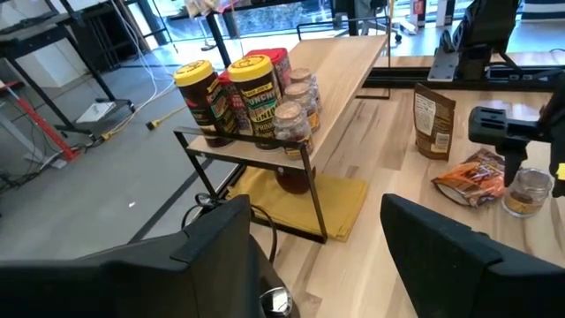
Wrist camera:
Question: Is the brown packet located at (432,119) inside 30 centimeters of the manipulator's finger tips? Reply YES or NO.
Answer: NO

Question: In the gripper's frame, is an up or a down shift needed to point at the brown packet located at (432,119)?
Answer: down

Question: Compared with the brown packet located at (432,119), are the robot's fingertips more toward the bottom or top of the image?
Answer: bottom

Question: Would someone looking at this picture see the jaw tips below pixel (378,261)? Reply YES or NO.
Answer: NO

